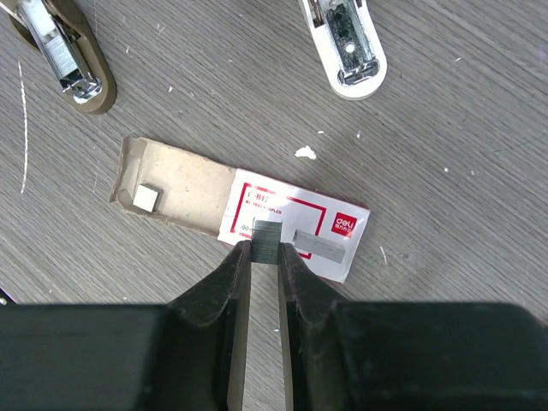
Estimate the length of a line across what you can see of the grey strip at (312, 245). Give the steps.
True size ≈ 2.5 cm
Edge pixels: (293, 239), (343, 255)
Size in pixels = √((343 - 293)² + (255 - 239)²) = 52 px
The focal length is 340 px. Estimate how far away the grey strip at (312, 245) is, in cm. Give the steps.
Depth = focal length × true size / size in pixels = 340 × 2.5 / 52 = 16.3 cm
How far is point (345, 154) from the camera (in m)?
0.17
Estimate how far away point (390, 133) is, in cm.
16.4
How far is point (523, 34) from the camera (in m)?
0.15
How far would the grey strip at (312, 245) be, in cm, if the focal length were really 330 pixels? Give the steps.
Depth = focal length × true size / size in pixels = 330 × 2.5 / 52 = 15.9 cm
